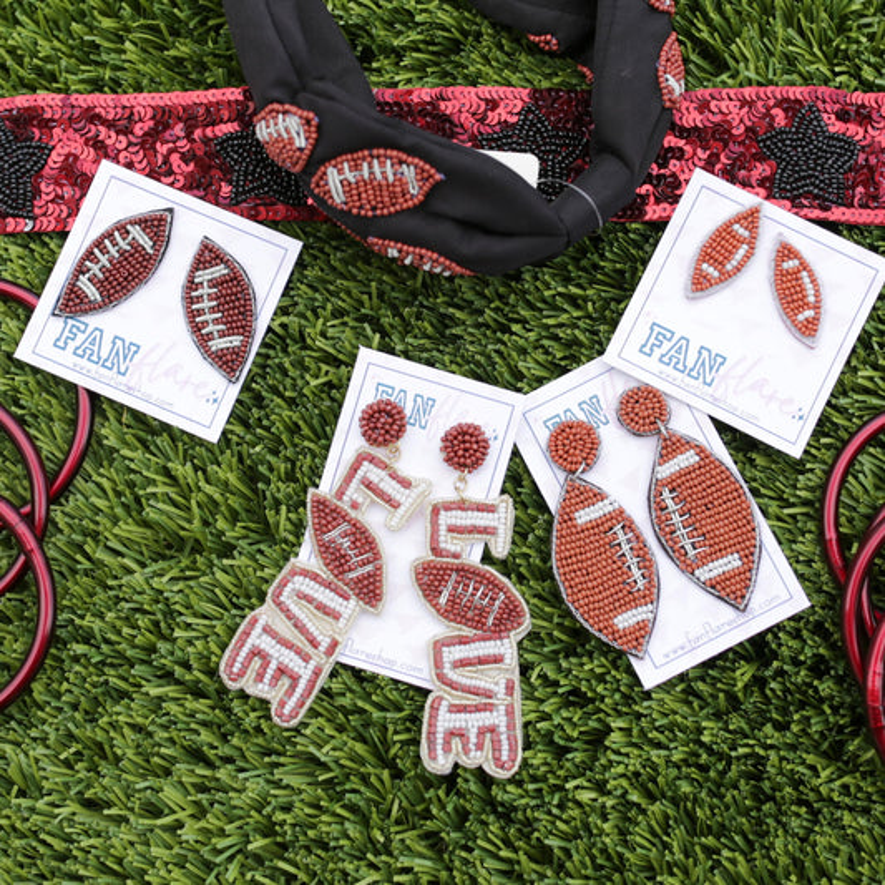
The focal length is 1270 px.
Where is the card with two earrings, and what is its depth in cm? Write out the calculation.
Location: (650, 523)
Edges: (560, 377), (726, 646)
Span in pixels = √((726 − 560)² + (646 − 377)²) = 316 px
True span ≈ 9.9 cm
Depth = focal length × true span / span in pixels = 1270 × 9.9 / 316 = 39.8 cm
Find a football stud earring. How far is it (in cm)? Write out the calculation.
Location: (726, 251)
Edges: (691, 296), (759, 206)
Span in pixels = √((759 − 691)² + (296 − 206)²) = 113 px
True span ≈ 3.6 cm
Depth = focal length × true span / span in pixels = 1270 × 3.6 / 113 = 40.5 cm
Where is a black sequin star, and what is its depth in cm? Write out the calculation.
Location: (542, 148)
Edges: (482, 135), (572, 165)
Span in pixels = √((572 − 482)² + (165 − 135)²) = 95 px
True span ≈ 3.0 cm
Depth = focal length × true span / span in pixels = 1270 × 3.0 / 95 = 40.1 cm
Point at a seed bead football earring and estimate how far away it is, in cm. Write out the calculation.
Location: (475, 623)
Edges: (465, 424), (475, 766)
Span in pixels = √((475 − 465)² + (766 − 424)²) = 342 px
True span ≈ 10.6 cm
Depth = focal length × true span / span in pixels = 1270 × 10.6 / 342 = 39.4 cm
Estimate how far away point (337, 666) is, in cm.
39.8
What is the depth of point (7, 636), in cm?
40.5
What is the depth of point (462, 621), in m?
0.39
